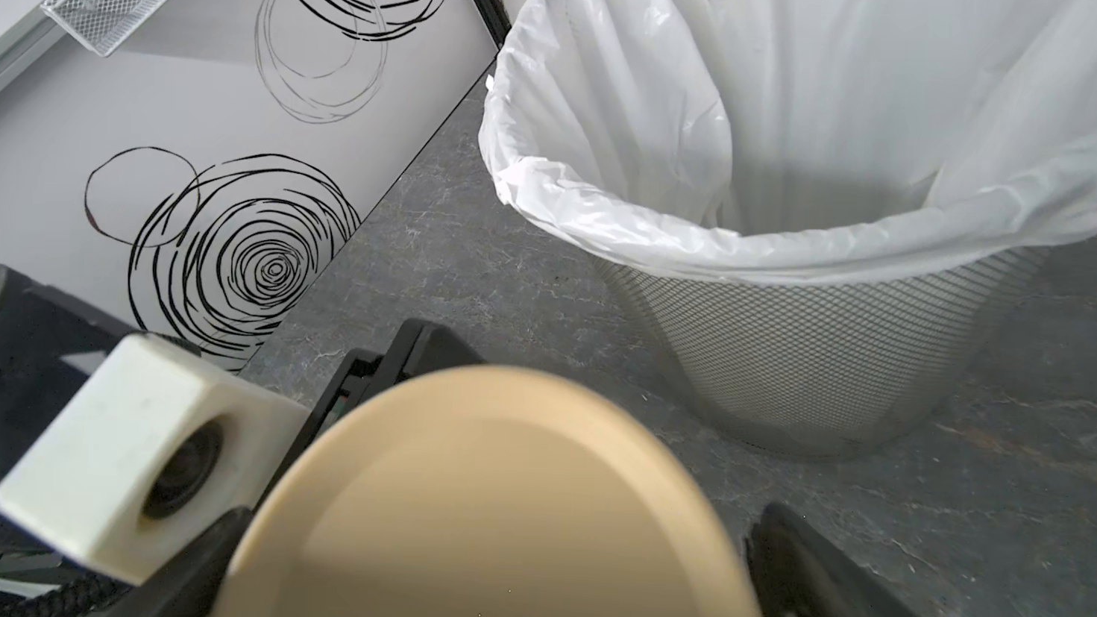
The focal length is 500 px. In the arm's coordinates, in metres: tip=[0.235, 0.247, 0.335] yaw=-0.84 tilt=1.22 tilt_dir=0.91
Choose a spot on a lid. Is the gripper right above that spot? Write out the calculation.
Lid: at (489, 536)
Where the gripper would land: (511, 530)
Offset right in the picture: about 0.005 m (measured parallel to the ground, though from here the point appears left of the landing spot)
Offset up in the picture: about -0.005 m
Picture right, in the arm's axes = (cos(yaw), sin(yaw)) = (cos(-0.84), sin(-0.84)) = (0.667, -0.745)
Picture up, in the arm's axes = (-sin(yaw), cos(yaw)) = (0.745, 0.667)
Move = offset right * picture right + offset up * picture up = 0.005 * (0.667, -0.745) + (-0.005) * (0.745, 0.667) = (0.000, -0.007) m
New position = tip + move = (0.235, 0.247) + (0.000, -0.007) = (0.235, 0.240) m
Length of the move = sqrt(0.000^2 + (-0.007)^2) = 0.007 m
Lined up (within 0.02 m)? 0.007 < 0.02, so yes
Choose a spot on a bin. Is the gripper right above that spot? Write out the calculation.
Bin: at (814, 357)
Where the gripper would land: (511, 530)
Offset right in the picture: about 0.081 m
Offset up in the picture: about 0.087 m
Picture right, in the arm's axes = (cos(yaw), sin(yaw)) = (cos(-0.84), sin(-0.84)) = (0.667, -0.745)
Picture up, in the arm's axes = (-sin(yaw), cos(yaw)) = (0.745, 0.667)
Move = offset right * picture right + offset up * picture up = 0.081 * (0.667, -0.745) + 0.087 * (0.745, 0.667) = (0.119, -0.002) m
New position = tip + move = (0.235, 0.247) + (0.119, -0.002) = (0.354, 0.245) m
Length of the move = sqrt(0.119^2 + (-0.002)^2) = 0.119 m
Lined up (within 0.02 m)? 0.119 >= 0.02, so no
